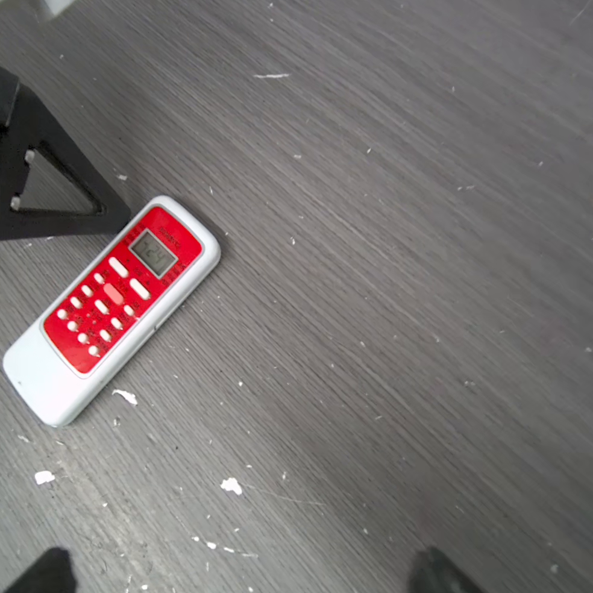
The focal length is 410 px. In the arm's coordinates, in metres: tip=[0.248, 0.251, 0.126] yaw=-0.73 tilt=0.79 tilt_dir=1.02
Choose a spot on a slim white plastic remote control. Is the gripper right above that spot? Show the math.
Slim white plastic remote control: at (116, 305)
Going straight down, the gripper lands at: (282, 518)
Offset right in the image ≈ -0.086 m
Offset up in the image ≈ 0.102 m
Image right, in the arm's axes = (cos(yaw), sin(yaw)) = (cos(-0.73), sin(-0.73)) = (0.745, -0.667)
Image up, in the arm's axes = (-sin(yaw), cos(yaw)) = (0.667, 0.745)
Move = offset right × image right + offset up × image up = -0.086 × (0.745, -0.667) + 0.102 × (0.667, 0.745) = (0.004, 0.133) m
Target = tip + move = (0.248, 0.251) + (0.004, 0.133) = (0.252, 0.384) m
Length of the move = √(0.004² + 0.133²) = 0.133 m
Lined up (within 0.02 m)? 0.133 ≥ 0.02, so no
